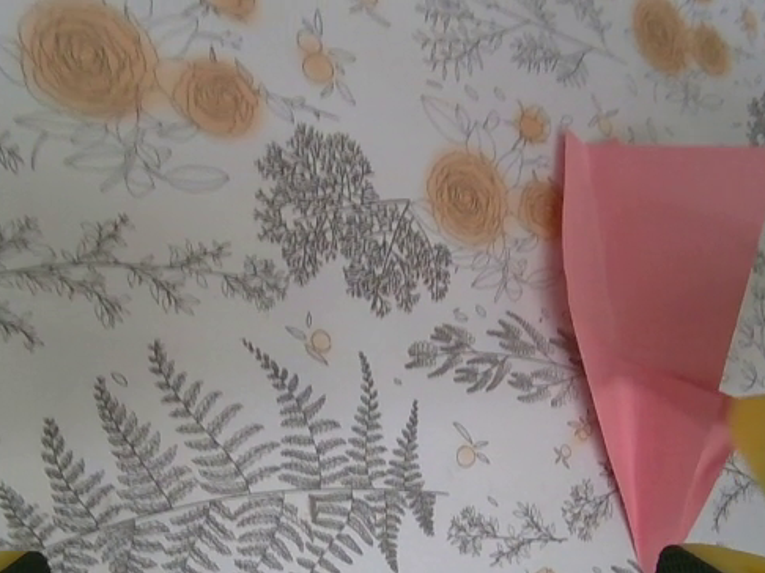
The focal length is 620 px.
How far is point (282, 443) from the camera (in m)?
0.205
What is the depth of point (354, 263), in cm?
22.5
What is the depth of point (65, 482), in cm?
17.5
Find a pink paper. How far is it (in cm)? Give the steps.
Pixel: (661, 222)
Edges: (644, 570), (673, 147)
Apparent size = √((673 − 644)² + (570 − 147)²) = 424 px
Actual size ≈ 19.7 cm
Distance from the camera = focal length × actual size / apparent size = 620 × 19.7 / 424 = 28.8 cm
